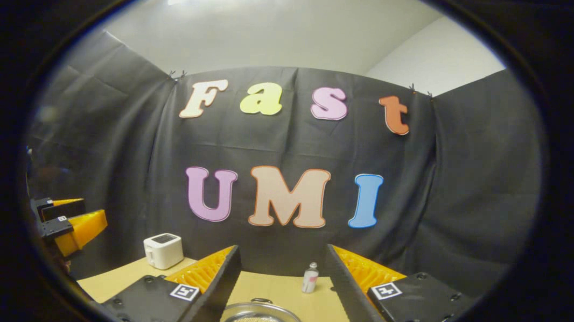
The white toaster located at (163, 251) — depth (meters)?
0.517 metres
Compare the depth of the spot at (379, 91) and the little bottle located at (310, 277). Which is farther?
the spot at (379, 91)
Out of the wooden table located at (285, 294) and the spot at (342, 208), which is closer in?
the wooden table located at (285, 294)
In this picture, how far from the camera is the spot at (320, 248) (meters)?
0.738 metres
